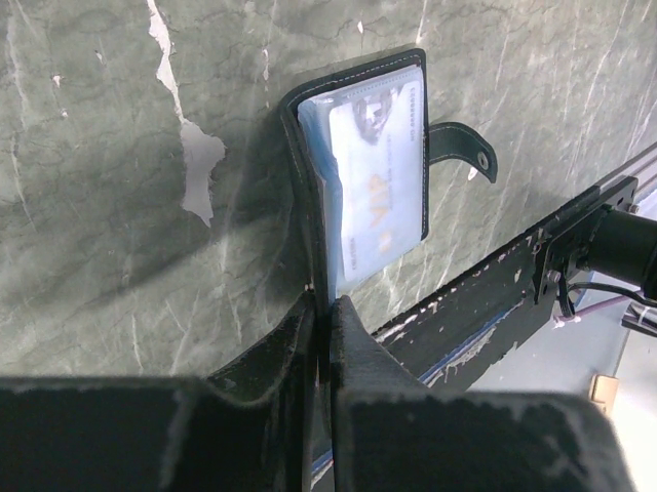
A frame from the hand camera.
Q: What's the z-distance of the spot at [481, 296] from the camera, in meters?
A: 0.338
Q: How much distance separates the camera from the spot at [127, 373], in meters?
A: 0.171
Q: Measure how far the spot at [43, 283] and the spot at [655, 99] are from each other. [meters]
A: 0.561
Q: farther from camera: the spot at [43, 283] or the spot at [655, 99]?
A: spot at [655, 99]
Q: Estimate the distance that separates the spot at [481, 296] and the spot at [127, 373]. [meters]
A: 0.258
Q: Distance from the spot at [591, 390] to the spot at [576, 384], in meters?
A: 0.081
